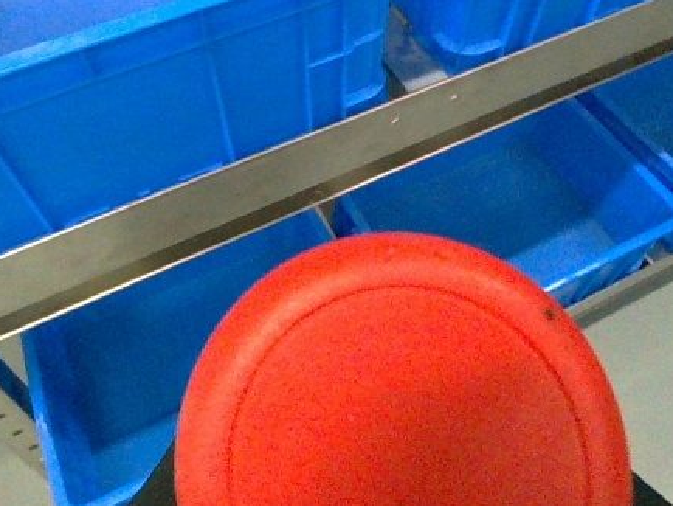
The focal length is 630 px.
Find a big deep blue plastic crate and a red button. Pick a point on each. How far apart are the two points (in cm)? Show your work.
Big deep blue plastic crate: at (67, 5), depth ≈ 60.5 cm
Red button: at (394, 390), depth ≈ 7.8 cm
Offset in the image plane ≈ 31.7 cm
Depth offset = 60.5 − 7.8 = 52.7 cm
Total distance = √(offset in the image plane² + depth offset²) = √(31.7² + 52.7²) = 61.5 cm
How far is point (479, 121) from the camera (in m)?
0.574
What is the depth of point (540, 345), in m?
0.078
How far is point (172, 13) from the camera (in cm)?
34.6
